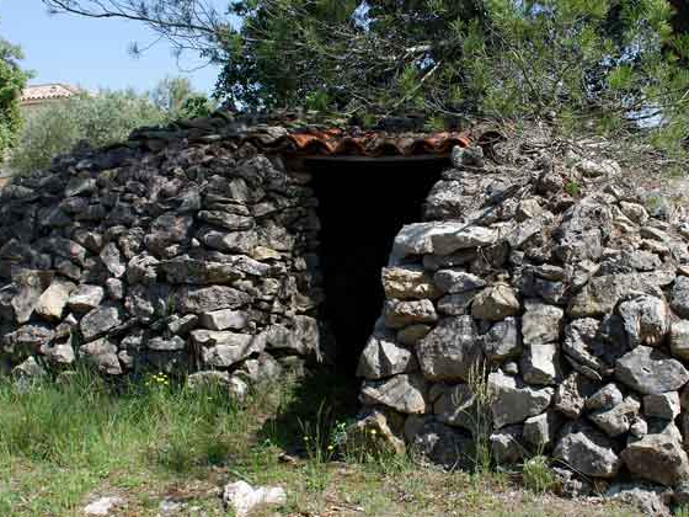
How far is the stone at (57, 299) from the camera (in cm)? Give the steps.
Endpoints: (63, 280), (45, 318)
True size ≈ 31.0 cm
Apparent size = √((63 - 45)² + (318 - 280)²) = 42 px
Focal length ≈ 810 px
Depth = focal length · true size / apparent size = 810 · 31.0 / 42 = 597.9 cm
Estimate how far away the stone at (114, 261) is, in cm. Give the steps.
Endpoints: (104, 245), (122, 276)
True size ≈ 27.0 cm
Apparent size = √((122 - 104)² + (276 - 245)²) = 36 px
Depth = focal length · true size / apparent size = 810 · 27.0 / 36 = 607.5 cm
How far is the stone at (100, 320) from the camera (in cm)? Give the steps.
Endpoints: (79, 331), (118, 310)
True size ≈ 32.3 cm
Apparent size = √((118 - 79)² + (331 - 310)²) = 44 px
Depth = focal length · true size / apparent size = 810 · 32.3 / 44 = 594.6 cm
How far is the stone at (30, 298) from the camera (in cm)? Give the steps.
Endpoints: (45, 271), (18, 323)
True size ≈ 43.1 cm
Apparent size = √((45 - 18)² + (323 - 271)²) = 59 px
Depth = focal length · true size / apparent size = 810 · 43.1 / 59 = 591.7 cm
